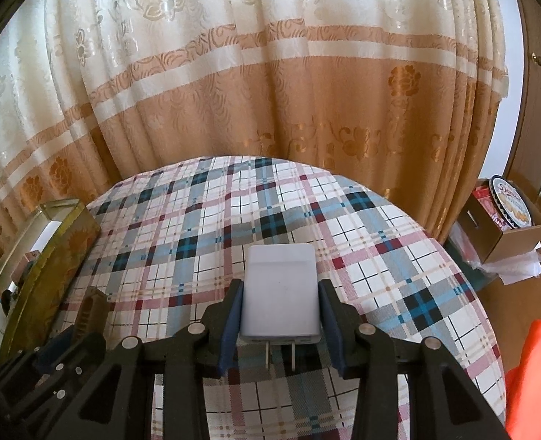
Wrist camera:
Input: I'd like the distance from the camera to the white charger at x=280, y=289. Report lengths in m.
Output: around 0.109 m
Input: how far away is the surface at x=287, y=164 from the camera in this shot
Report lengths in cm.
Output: around 26.3 cm
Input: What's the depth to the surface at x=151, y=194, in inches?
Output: around 10.8 in
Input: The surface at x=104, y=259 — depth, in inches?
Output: around 8.1 in
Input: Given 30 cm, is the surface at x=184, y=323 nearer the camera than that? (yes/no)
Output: yes
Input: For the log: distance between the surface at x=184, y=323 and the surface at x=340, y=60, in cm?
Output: around 45.5 cm
